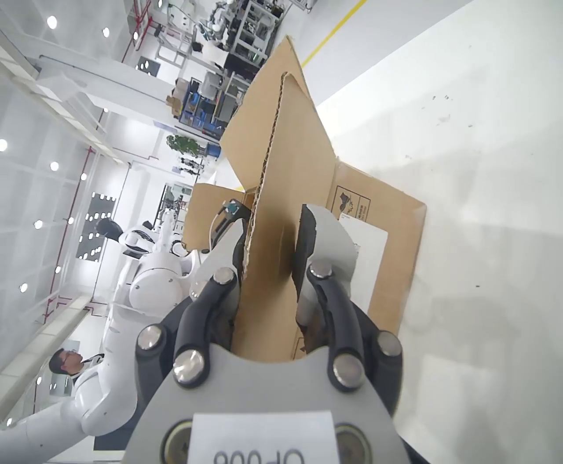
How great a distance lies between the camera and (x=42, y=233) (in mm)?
4793

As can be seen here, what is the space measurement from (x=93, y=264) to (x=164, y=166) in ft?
11.647

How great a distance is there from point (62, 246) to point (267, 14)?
7.817 m

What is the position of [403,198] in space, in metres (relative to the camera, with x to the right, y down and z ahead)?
(0.147, -0.026, 0.234)

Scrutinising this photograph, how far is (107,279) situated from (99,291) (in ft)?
1.536

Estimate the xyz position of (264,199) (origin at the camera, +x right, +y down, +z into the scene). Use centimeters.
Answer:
(-0.5, -1.2, 11.2)

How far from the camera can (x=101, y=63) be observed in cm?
442.5

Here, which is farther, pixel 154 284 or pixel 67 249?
pixel 67 249

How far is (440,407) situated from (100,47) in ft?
24.368

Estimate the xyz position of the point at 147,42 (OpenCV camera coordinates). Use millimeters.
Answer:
(-3512, -4984, 5494)

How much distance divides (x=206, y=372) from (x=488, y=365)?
0.245 meters

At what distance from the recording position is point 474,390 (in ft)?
0.529

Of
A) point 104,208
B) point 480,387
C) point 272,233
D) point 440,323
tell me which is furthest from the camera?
point 104,208

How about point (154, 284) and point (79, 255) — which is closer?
point (154, 284)

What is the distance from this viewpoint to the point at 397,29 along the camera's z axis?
1.212 metres

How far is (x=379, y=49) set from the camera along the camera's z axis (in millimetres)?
1328

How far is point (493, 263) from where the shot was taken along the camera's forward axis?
0.605ft

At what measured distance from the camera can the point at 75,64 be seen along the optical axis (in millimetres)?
4144

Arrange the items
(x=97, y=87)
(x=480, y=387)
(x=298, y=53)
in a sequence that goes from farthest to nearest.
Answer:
(x=97, y=87) > (x=298, y=53) > (x=480, y=387)

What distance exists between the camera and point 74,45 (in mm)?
3914

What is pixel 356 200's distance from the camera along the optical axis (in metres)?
0.204

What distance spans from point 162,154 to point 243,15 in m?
4.278
